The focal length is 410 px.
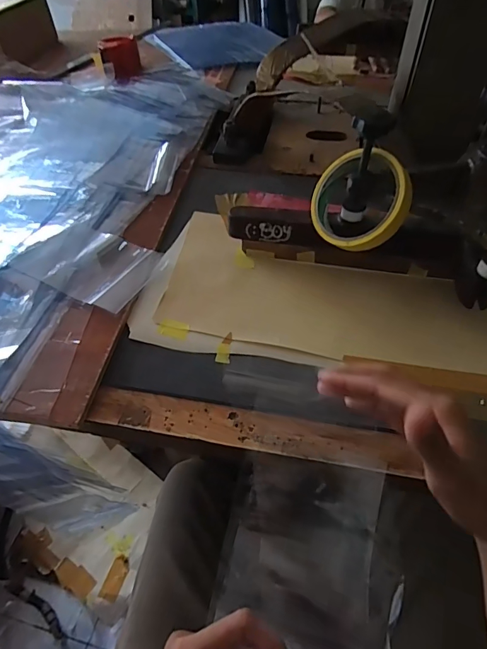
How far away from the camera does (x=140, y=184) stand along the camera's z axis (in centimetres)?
55.9

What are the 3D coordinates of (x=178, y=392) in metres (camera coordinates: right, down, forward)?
(-0.058, 0.061, 0.366)

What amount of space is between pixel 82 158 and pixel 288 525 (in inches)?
21.64

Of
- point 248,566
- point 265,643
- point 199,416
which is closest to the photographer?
point 265,643

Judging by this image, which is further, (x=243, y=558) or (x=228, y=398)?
(x=228, y=398)

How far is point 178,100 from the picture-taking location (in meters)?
0.73

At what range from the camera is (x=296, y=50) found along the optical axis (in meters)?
0.67

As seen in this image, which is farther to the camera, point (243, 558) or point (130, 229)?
point (130, 229)

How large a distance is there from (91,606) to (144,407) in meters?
0.92

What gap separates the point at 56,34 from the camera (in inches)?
42.13

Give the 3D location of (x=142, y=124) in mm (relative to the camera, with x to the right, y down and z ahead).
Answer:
(-157, -312, 632)

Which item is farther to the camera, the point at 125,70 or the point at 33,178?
the point at 125,70

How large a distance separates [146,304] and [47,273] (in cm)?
11.1

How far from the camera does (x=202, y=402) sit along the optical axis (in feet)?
1.17

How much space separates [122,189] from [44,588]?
1.00 meters

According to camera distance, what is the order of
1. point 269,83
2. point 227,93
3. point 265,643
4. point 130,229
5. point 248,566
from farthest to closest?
1. point 227,93
2. point 269,83
3. point 130,229
4. point 248,566
5. point 265,643

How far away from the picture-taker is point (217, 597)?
27.1 cm

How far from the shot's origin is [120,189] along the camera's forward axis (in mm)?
548

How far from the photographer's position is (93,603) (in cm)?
98.5

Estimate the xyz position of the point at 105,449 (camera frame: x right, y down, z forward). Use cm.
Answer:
(-41.5, 37.6, 121.7)

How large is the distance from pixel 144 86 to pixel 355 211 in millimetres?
547

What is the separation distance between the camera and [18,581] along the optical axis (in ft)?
3.29

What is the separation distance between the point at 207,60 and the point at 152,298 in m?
0.88
